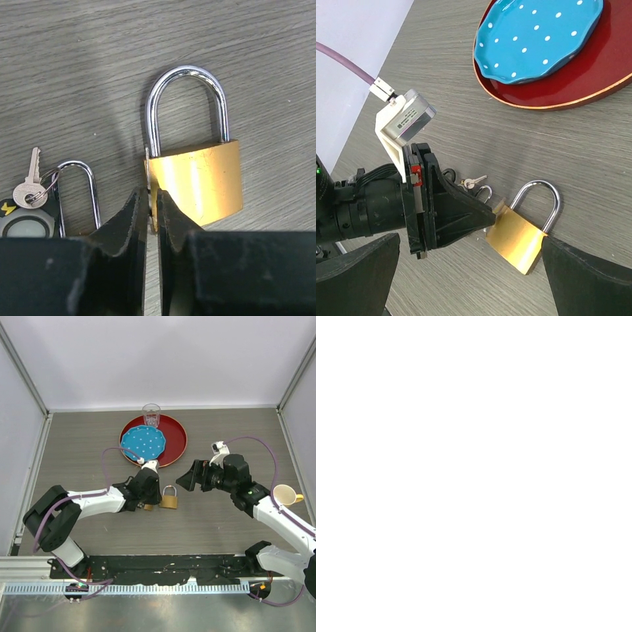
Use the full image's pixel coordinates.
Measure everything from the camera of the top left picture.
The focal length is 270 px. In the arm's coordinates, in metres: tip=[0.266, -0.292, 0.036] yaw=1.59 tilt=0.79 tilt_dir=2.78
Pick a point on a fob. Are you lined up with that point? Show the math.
Fob: pixel (24, 221)
Where the gripper would land if lowered straight down: (141, 186)
Gap right in the picture ≈ -0.065 m
Gap up in the picture ≈ -0.007 m
Picture right, in the arm's axes = (cos(yaw), sin(yaw)) = (cos(1.59), sin(1.59)) = (-0.019, 1.000)
Picture up, in the arm's axes = (-sin(yaw), cos(yaw)) = (-1.000, -0.019)
Move = gap right * picture right + gap up * picture up = -0.065 * (-0.019, 1.000) + (-0.007) * (-1.000, -0.019) = (0.008, -0.065) m
New position = tip + move = (0.266, -0.292) + (0.008, -0.065) = (0.274, -0.357) m
Length of the move = sqrt(0.008^2 + (-0.065)^2) = 0.065 m
Lined up (within 0.02 m)? 0.065 >= 0.02, so no
